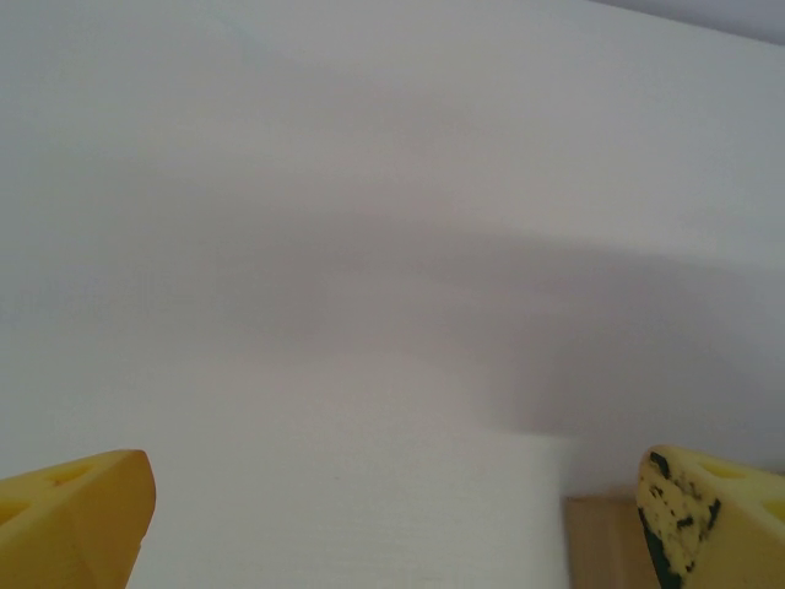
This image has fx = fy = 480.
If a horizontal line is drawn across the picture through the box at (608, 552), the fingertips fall above it.
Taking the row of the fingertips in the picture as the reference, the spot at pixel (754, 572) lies below it.
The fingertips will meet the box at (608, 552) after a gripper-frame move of 12 cm to the right, 17 cm down and 10 cm forward.
